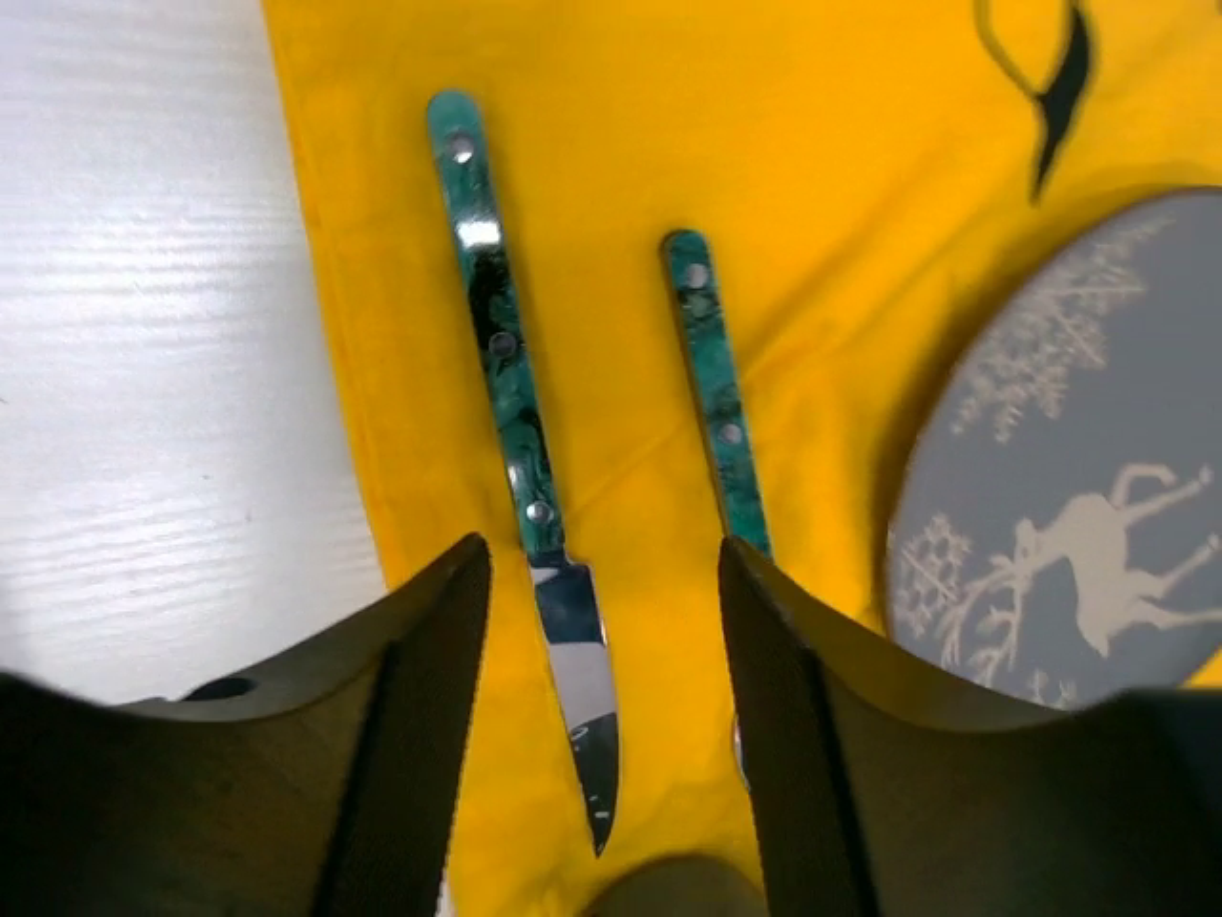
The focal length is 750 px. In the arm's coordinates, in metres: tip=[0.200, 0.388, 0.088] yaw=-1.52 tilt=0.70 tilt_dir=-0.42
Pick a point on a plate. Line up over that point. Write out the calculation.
Plate: at (1054, 549)
Spot straight below the gripper: (531, 476)
Offset right in the image ≈ 0.200 m
Offset up in the image ≈ -0.047 m
Image right, in the arm's axes = (cos(yaw), sin(yaw)) = (cos(-1.52), sin(-1.52)) = (0.051, -0.999)
Image up, in the arm's axes = (-sin(yaw), cos(yaw)) = (0.999, 0.051)
Move = offset right × image right + offset up × image up = 0.200 × (0.051, -0.999) + (-0.047) × (0.999, 0.051) = (-0.037, -0.202) m
Goal = tip + move = (0.200, 0.388) + (-0.037, -0.202) = (0.163, 0.186) m
Length of the move = √((-0.037)² + (-0.202)²) = 0.205 m
Lined up before the move (within 0.02 m)? 0.205 ≥ 0.02, so no
